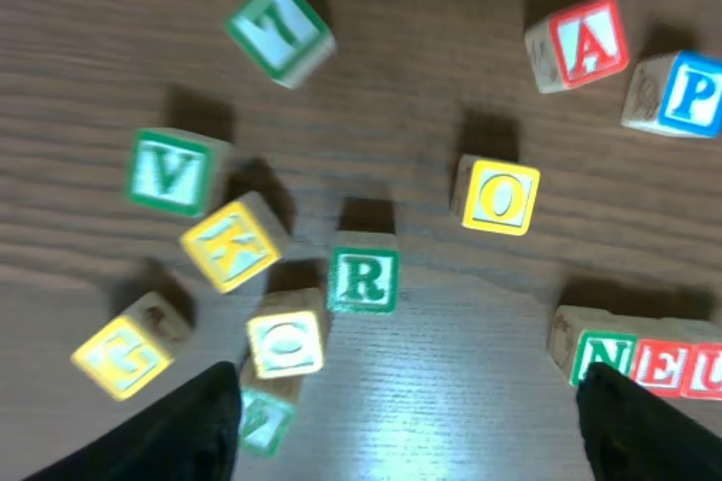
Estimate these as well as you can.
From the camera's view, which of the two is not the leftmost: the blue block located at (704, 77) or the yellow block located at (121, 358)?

the blue block

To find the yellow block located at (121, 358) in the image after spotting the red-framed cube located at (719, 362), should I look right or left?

left

